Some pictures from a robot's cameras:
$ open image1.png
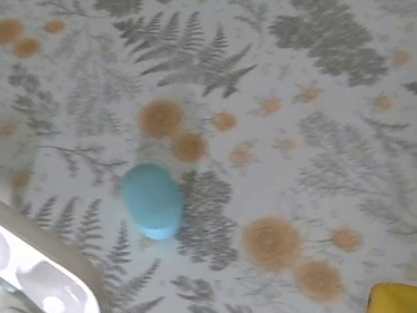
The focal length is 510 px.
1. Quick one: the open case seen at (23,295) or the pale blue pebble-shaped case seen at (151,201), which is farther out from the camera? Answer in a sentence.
Of the pale blue pebble-shaped case seen at (151,201) and the open case seen at (23,295), the one sitting further away is the pale blue pebble-shaped case.
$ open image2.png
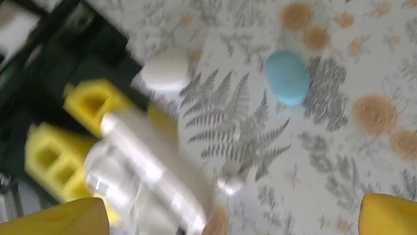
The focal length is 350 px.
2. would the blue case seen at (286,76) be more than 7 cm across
no
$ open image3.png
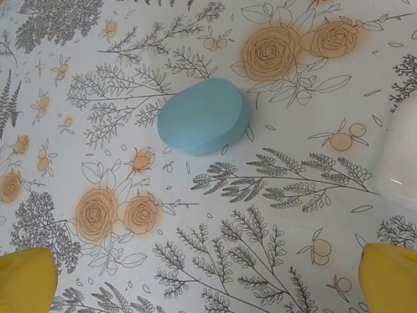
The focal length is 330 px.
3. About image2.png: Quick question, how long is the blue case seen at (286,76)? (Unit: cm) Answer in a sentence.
At its longest, the blue case seen at (286,76) measures roughly 6.1 cm.
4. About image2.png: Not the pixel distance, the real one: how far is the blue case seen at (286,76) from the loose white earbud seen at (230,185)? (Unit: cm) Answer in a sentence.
The actual distance between the blue case seen at (286,76) and the loose white earbud seen at (230,185) is close to 12.1 cm.
